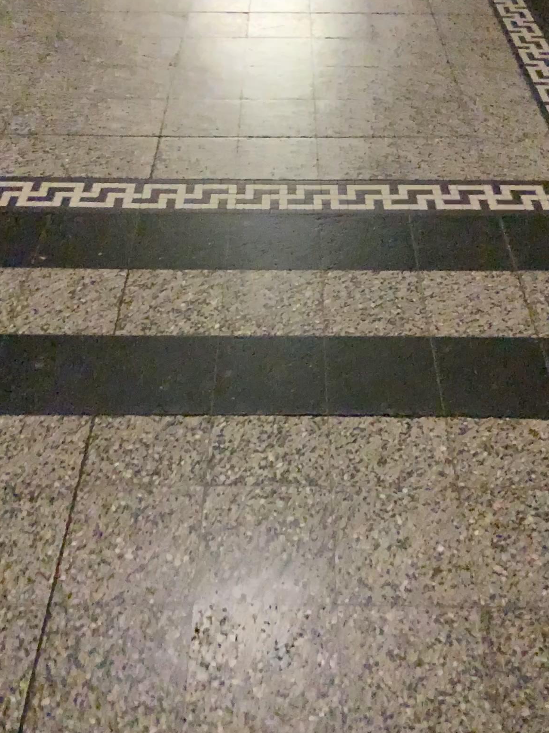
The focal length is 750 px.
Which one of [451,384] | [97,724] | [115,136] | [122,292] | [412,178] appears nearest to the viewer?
[97,724]

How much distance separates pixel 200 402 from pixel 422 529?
17.2 inches

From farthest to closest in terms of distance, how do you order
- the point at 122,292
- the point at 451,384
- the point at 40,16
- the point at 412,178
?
the point at 40,16 → the point at 412,178 → the point at 122,292 → the point at 451,384

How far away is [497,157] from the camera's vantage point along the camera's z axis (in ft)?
6.20

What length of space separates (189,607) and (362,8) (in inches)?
87.6

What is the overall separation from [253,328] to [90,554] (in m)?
0.54

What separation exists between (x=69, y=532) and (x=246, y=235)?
79cm

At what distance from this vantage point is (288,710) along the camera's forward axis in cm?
94

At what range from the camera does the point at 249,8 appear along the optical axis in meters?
2.59

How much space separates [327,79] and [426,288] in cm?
96

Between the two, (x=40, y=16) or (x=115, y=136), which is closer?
(x=115, y=136)

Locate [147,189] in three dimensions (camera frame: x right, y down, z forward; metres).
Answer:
(-0.30, -0.42, 1.78)

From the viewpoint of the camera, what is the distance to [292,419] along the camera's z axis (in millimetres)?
1280

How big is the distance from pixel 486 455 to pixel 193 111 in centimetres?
132

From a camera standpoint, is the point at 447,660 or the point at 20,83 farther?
the point at 20,83

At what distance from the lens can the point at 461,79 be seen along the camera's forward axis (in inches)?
86.4

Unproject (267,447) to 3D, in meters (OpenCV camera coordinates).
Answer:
(-0.01, 0.14, 1.24)

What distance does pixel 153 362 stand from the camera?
138cm

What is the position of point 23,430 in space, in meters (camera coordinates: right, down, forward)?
(-0.42, 0.11, 1.27)

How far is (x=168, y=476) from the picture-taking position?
120 centimetres

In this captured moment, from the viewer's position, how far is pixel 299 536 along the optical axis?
44.2 inches

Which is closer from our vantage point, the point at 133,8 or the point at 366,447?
the point at 366,447

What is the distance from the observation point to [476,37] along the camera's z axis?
2409mm
